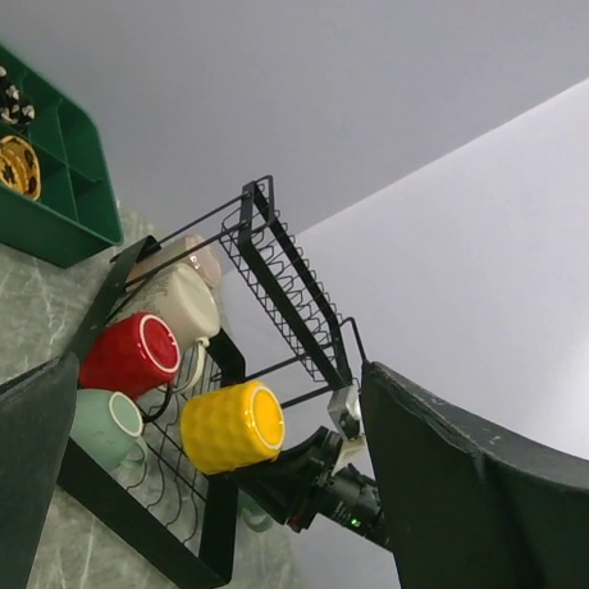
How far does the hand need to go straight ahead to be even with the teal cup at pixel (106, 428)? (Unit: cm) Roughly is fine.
13 cm
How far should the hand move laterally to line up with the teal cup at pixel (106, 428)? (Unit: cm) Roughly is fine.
Left: 12 cm
